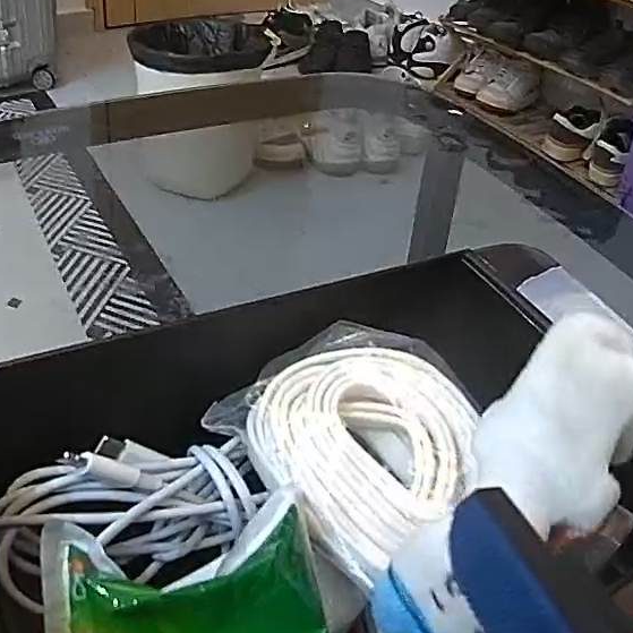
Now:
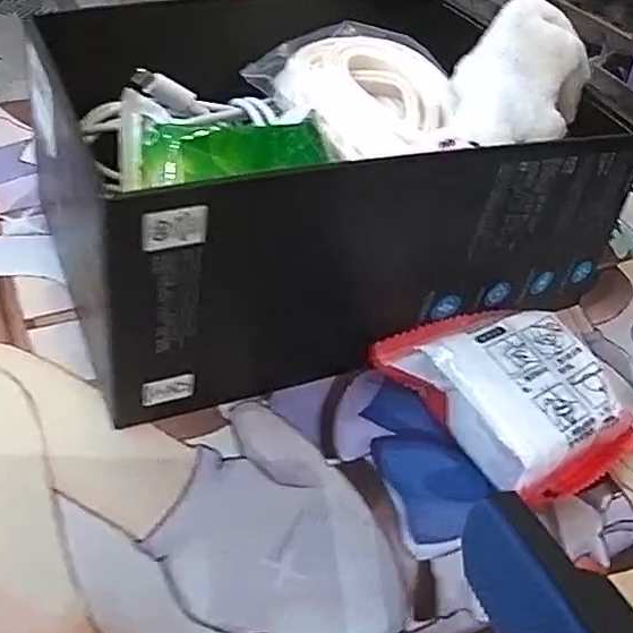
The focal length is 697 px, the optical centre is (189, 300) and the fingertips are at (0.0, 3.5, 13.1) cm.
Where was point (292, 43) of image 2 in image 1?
[270, 368]
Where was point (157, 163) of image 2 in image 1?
[92, 631]
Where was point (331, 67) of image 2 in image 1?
[319, 411]
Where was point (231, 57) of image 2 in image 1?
[193, 388]
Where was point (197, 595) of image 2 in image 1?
out of view
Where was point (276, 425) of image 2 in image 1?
out of view
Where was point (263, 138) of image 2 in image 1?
[223, 595]
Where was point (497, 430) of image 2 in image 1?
out of view
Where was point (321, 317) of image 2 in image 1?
out of view
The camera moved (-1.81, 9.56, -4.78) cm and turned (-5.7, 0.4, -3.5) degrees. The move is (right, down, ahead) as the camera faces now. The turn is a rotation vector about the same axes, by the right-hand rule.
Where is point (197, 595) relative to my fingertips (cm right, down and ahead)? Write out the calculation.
Match in image 1: out of view, so can't triangulate
Depth by eye: about 15.0 cm
Right of the camera: about 0.2 cm
Down from the camera: about 6.8 cm
Offset = (right, down, depth) - fingertips = (0.2, 6.8, 15.0) - (0.0, 3.5, 13.1) = (0.2, 3.3, 1.9) cm
If I closed now, would that point be between the fingertips? no
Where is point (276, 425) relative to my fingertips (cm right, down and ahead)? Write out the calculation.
Match in image 1: out of view, so can't triangulate
Depth by eye: about 18.8 cm
Right of the camera = (x - centre x) * depth / focal length = (276 - 189) * 18.8 / 697 = 2.3 cm
Down from the camera = (y - centre y) * depth / focal length = (425 - 300) * 18.8 / 697 = 3.4 cm
Offset = (right, down, depth) - fingertips = (2.3, 3.4, 18.8) - (0.0, 3.5, 13.1) = (2.3, -0.1, 5.7) cm
If I closed now, would that point be between the fingertips? no
